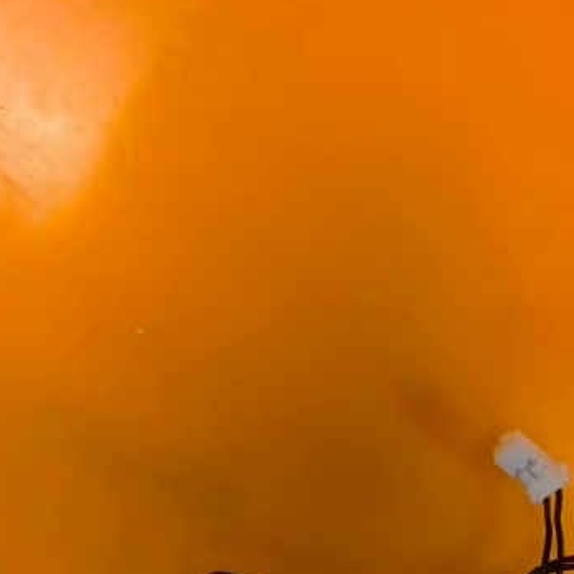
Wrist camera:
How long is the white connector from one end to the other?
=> 1.0 cm
